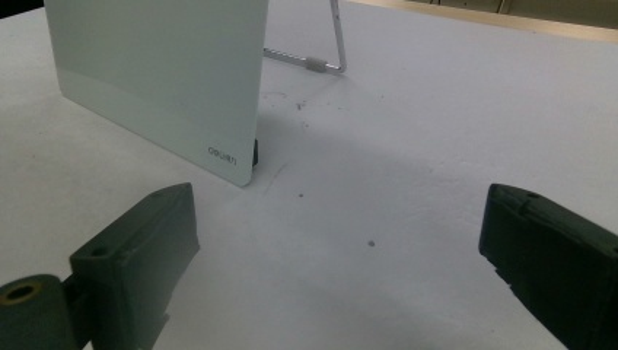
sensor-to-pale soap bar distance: Pale soap bar not visible.
distance the spot at pixel column 51, row 149 to the thin metal stand leg at column 321, row 61: 210 millimeters.
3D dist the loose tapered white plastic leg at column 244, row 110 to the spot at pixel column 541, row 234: Not in the image.
